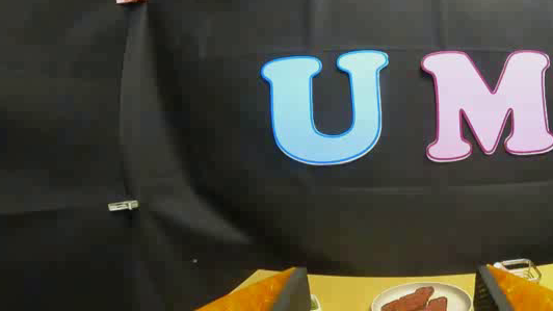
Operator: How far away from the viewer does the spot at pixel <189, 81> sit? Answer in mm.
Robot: Approximately 945mm.
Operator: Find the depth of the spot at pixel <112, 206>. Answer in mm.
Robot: Approximately 934mm.
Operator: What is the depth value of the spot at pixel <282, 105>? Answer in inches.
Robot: Approximately 33.7in.
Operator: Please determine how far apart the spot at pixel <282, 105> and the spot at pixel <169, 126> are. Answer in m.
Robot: Approximately 0.364m.
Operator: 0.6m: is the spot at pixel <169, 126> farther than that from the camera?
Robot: Yes.
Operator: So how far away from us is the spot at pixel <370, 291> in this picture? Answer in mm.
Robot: Approximately 718mm.
